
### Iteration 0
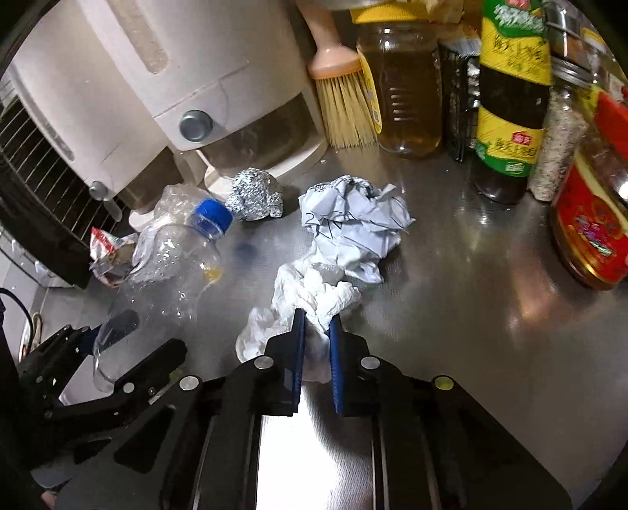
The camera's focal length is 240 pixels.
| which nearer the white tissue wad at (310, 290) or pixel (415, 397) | pixel (415, 397) |
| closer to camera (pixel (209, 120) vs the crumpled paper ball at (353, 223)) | the crumpled paper ball at (353, 223) |
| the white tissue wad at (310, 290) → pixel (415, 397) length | 7.5 centimetres |

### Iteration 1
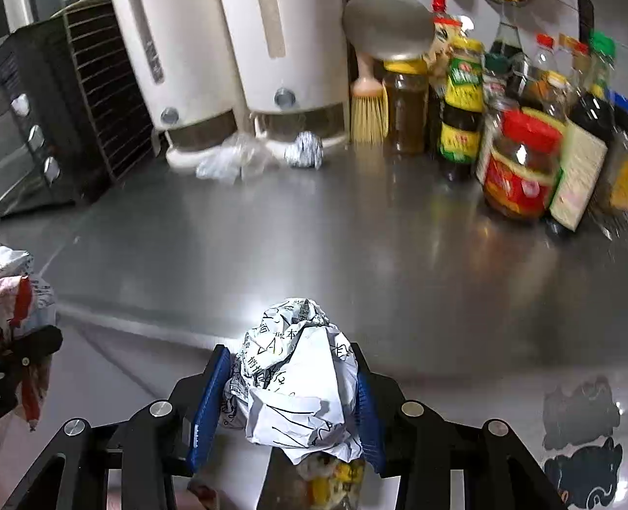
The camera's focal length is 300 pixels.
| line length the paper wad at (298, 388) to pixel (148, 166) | 52.9 centimetres |

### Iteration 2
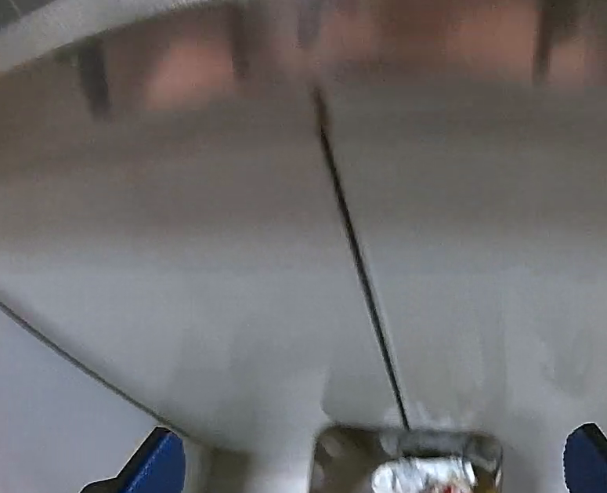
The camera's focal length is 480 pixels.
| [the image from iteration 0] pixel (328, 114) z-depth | 20.1 centimetres |
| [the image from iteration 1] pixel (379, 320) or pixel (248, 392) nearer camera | pixel (248, 392) |
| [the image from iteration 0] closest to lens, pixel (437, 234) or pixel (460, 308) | pixel (460, 308) |
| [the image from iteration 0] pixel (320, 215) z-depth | 12.2 centimetres |
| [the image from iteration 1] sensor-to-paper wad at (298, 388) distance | 9.3 centimetres |
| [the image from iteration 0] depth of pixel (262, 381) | 7.1 centimetres |
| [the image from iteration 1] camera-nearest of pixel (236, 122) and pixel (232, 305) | pixel (232, 305) |
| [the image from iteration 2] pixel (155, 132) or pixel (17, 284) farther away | pixel (17, 284) |
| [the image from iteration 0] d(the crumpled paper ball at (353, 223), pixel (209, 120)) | 13.1 centimetres |
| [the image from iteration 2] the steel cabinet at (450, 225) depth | 19.5 centimetres |
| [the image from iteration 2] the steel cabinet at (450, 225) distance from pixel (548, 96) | 7.8 centimetres |
